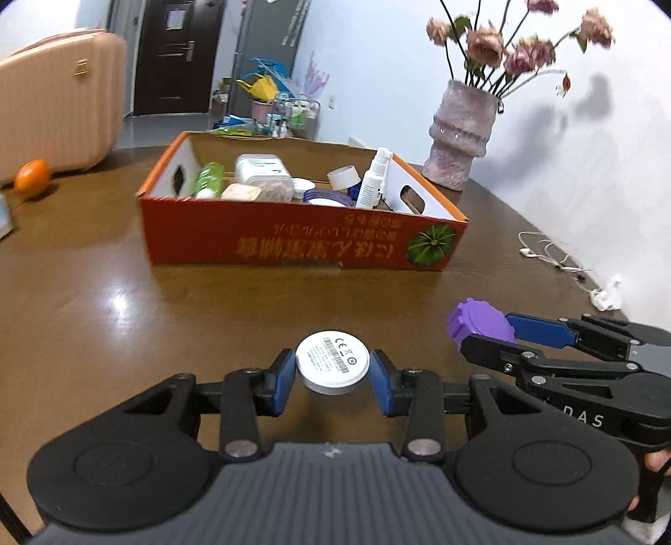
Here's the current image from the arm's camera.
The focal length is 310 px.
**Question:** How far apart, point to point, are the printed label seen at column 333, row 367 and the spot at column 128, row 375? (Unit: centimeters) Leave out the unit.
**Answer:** 13.9

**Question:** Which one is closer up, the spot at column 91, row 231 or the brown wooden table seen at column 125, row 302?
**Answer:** brown wooden table seen at column 125, row 302

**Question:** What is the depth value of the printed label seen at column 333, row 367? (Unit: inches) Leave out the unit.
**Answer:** 5.6

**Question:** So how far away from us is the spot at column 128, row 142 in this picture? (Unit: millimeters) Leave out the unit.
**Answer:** 2484

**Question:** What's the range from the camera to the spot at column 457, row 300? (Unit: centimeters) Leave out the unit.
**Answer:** 31.3

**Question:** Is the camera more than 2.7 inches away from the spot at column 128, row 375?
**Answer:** Yep

